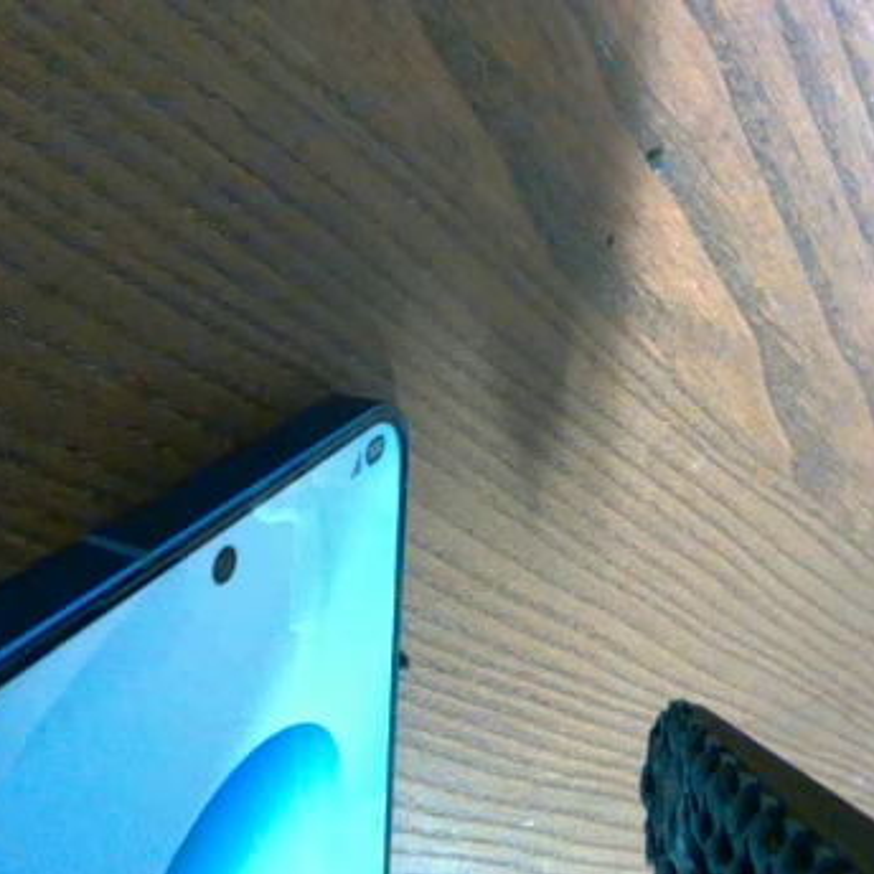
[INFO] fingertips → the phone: 4 centimetres
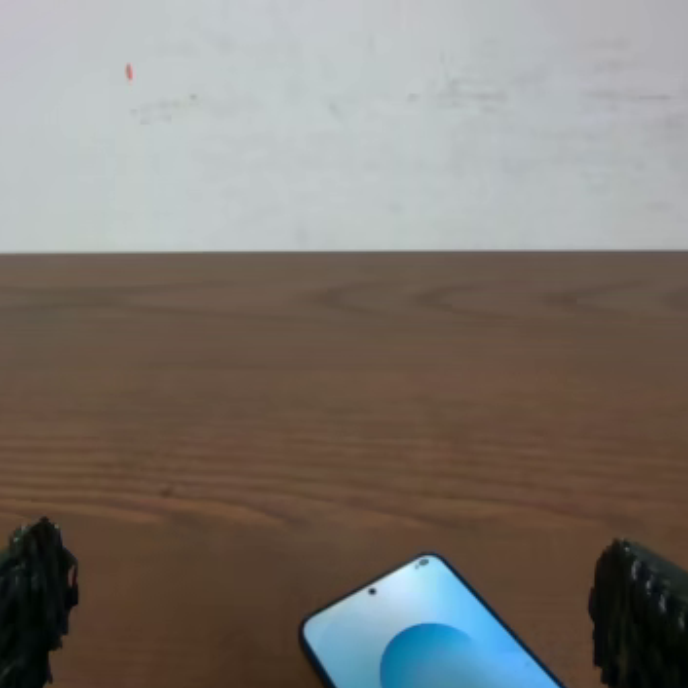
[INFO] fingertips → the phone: 18 centimetres
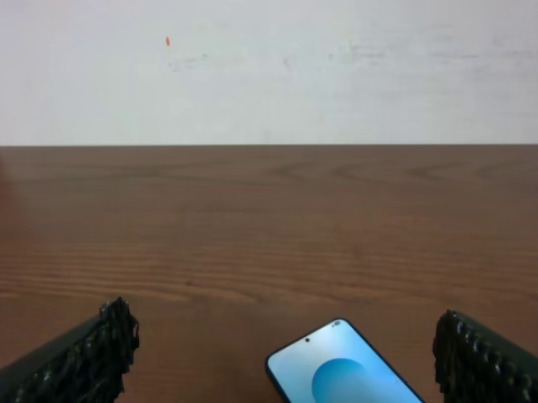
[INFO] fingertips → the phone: 18 centimetres
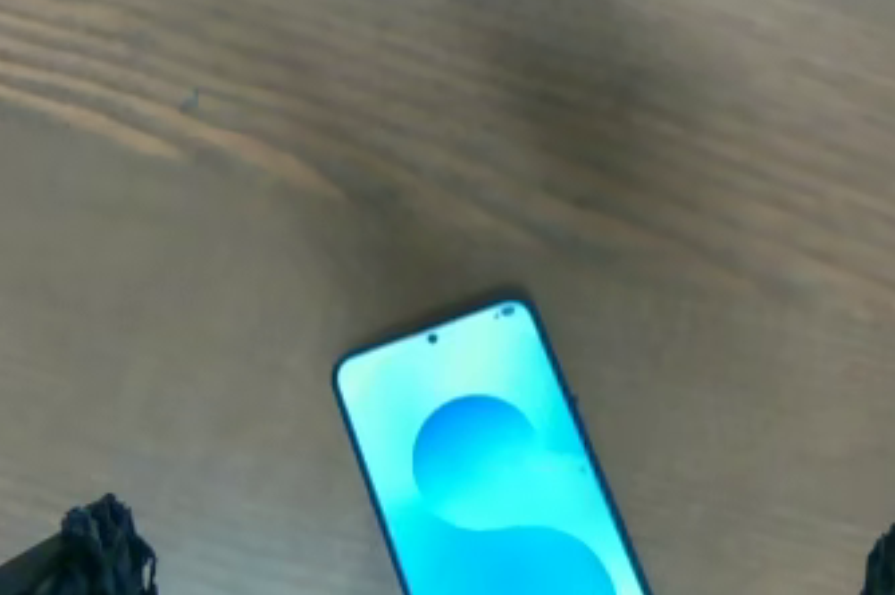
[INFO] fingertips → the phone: 20 centimetres
